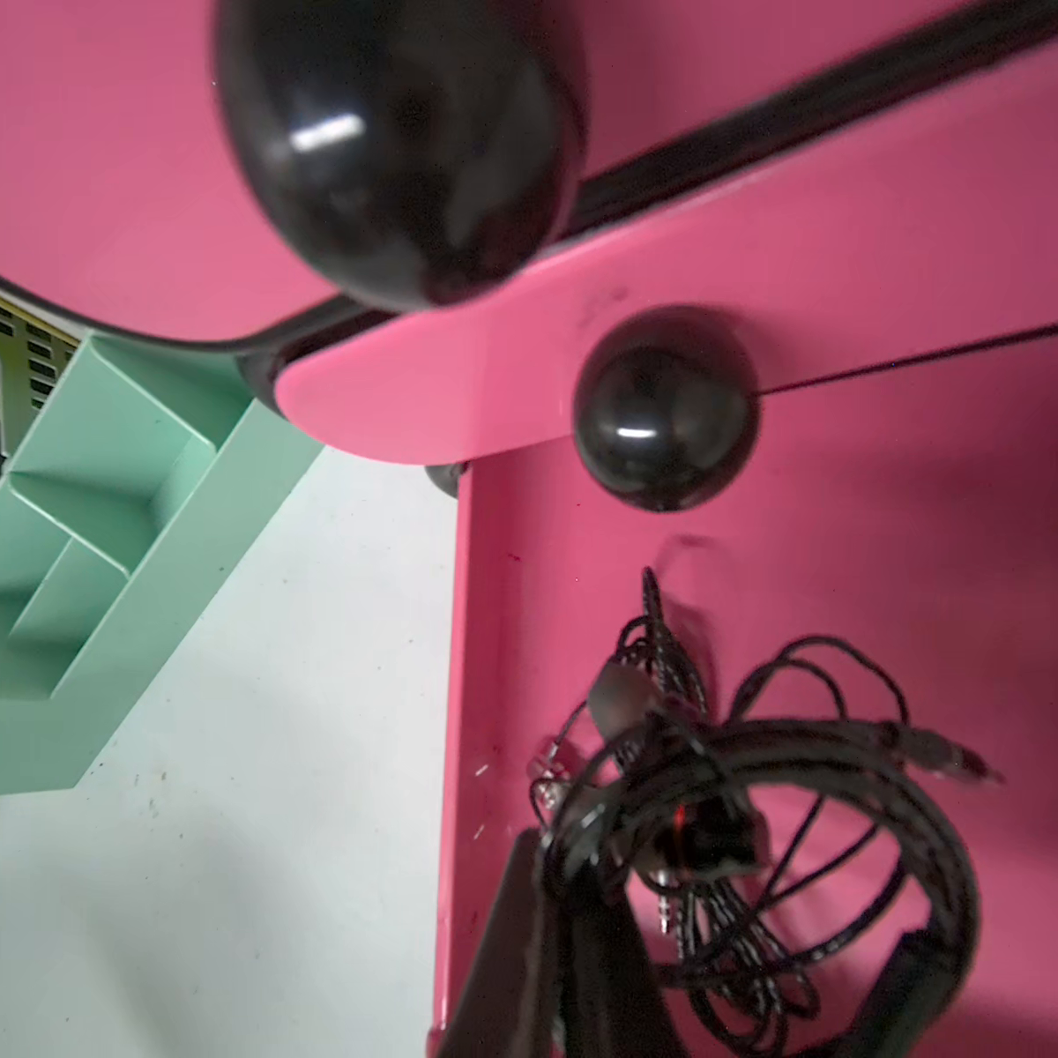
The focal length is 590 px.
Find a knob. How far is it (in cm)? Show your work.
Position in the image: (662, 402)
Edges: (621, 325), (707, 498)
Apparent span = sqrt((707 - 621)^2 + (498 - 325)^2) = 193 px
True span ≈ 2.9 cm
Depth = focal length * true span / apparent span = 590 * 2.9 / 193 = 8.9 cm
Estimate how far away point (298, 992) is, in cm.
23.4
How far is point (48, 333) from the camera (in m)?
0.365
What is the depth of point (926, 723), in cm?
13.7
